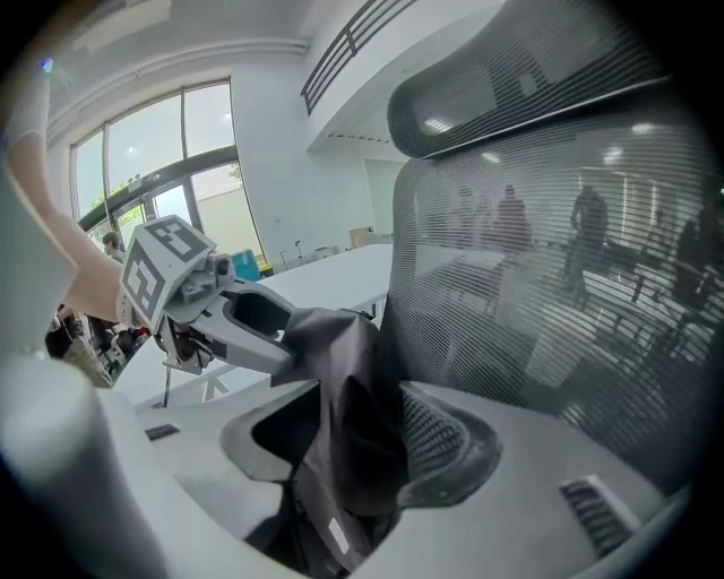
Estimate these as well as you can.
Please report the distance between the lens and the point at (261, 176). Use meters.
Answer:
That's 2.201 m.
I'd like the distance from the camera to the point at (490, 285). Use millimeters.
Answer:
I'd estimate 176 mm.
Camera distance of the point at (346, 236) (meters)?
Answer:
Close to 3.314 m.
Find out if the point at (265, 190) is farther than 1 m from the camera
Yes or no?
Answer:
yes
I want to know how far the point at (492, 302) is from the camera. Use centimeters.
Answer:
It's roughly 17.4 cm from the lens.
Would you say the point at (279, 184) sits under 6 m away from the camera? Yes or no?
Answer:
yes
